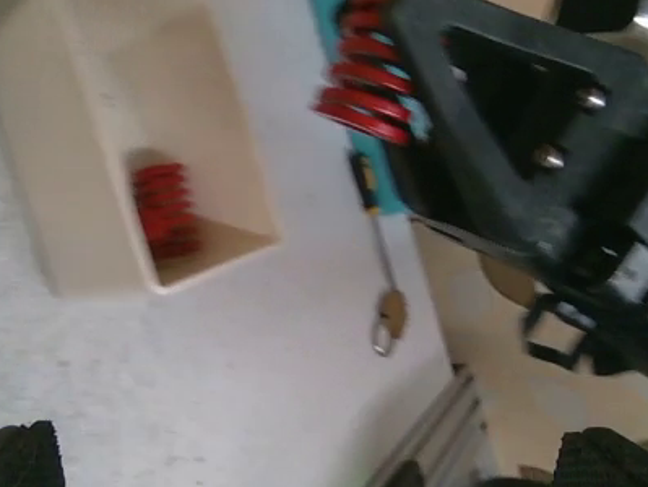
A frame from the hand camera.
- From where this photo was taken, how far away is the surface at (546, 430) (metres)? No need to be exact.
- ~0.74 m
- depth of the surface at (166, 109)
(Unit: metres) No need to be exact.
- ~0.36 m
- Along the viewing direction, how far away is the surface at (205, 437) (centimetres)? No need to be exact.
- ~37 cm
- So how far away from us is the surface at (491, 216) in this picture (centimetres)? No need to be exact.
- ~17 cm
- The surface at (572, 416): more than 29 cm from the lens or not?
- yep
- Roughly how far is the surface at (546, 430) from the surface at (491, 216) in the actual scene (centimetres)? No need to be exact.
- ~65 cm
